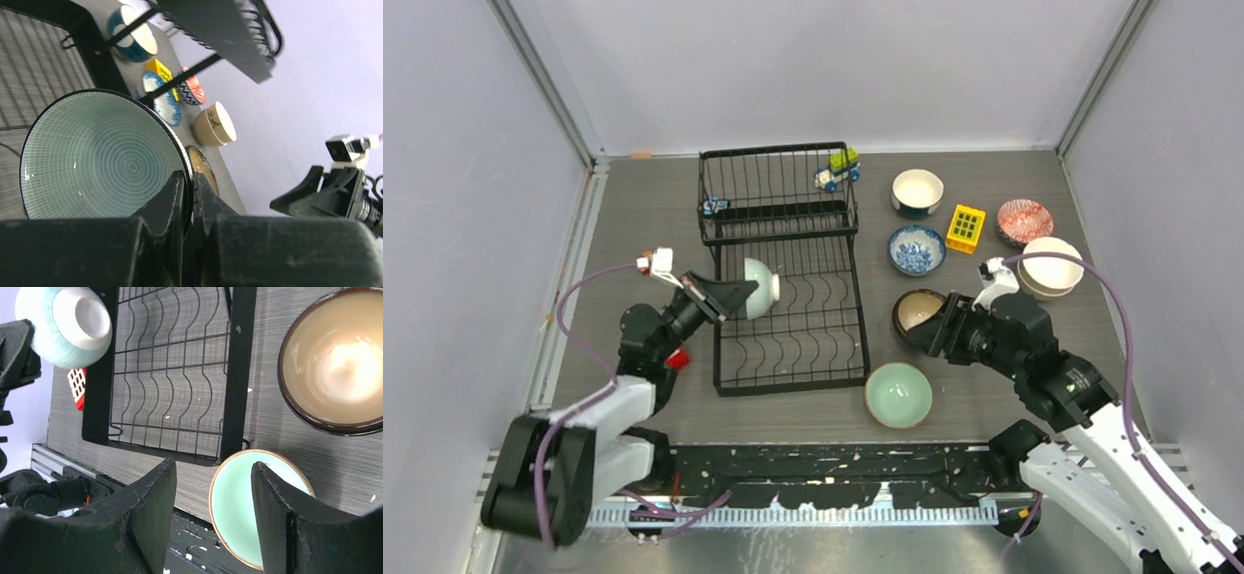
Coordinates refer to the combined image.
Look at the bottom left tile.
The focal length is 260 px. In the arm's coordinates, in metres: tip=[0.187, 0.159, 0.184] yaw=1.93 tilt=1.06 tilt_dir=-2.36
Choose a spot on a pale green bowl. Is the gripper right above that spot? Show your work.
Pale green bowl: at (234, 508)
Spot straight below the gripper: (286, 458)
Error right in the image ≈ -0.072 m
Error up in the image ≈ -0.060 m
Image right, in the arm's axes = (cos(yaw), sin(yaw)) = (cos(1.93), sin(1.93)) = (-0.352, 0.936)
Image up, in the arm's axes = (-sin(yaw), cos(yaw)) = (-0.936, -0.352)
Move = error right × image right + error up × image up = -0.072 × (-0.352, 0.936) + (-0.060) × (-0.936, -0.352) = (0.082, -0.046) m
Target = tip + move = (0.187, 0.159) + (0.082, -0.046) = (0.269, 0.113) m
Distance to move = √(0.082² + (-0.046)²) = 0.094 m
Lined up (within 0.02 m)? 0.094 ≥ 0.02, so no
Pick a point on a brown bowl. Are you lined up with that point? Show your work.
Brown bowl: at (361, 359)
Spot straight below the gripper: (286, 458)
Error right in the image ≈ 0.060 m
Error up in the image ≈ 0.093 m
Image right, in the arm's axes = (cos(yaw), sin(yaw)) = (cos(1.93), sin(1.93)) = (-0.352, 0.936)
Image up, in the arm's axes = (-sin(yaw), cos(yaw)) = (-0.936, -0.352)
Move = error right × image right + error up × image up = 0.060 × (-0.352, 0.936) + 0.093 × (-0.936, -0.352) = (-0.108, 0.023) m
Target = tip + move = (0.187, 0.159) + (-0.108, 0.023) = (0.079, 0.182) m
Distance to move = √((-0.108)² + 0.023²) = 0.110 m
Lined up (within 0.02 m)? 0.110 ≥ 0.02, so no
